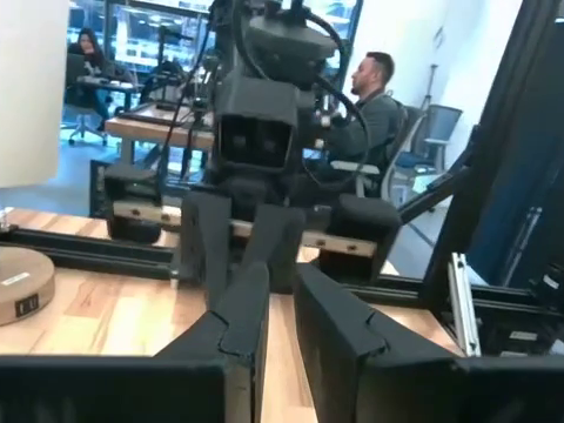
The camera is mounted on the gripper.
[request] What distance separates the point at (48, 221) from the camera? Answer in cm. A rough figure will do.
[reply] About 65 cm from the camera.
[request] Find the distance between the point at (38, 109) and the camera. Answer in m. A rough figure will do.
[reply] That's 0.37 m.
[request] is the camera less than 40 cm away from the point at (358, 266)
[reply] yes
